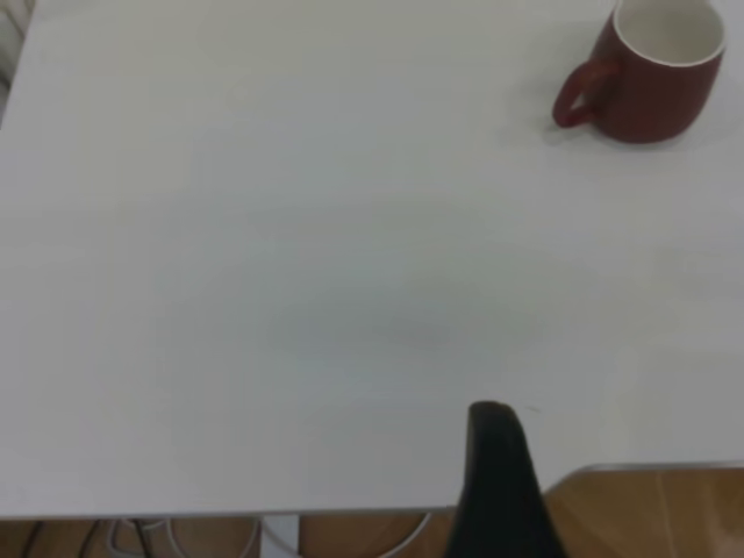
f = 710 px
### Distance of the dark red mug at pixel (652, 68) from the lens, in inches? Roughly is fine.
The depth at the dark red mug at pixel (652, 68) is 19 inches.

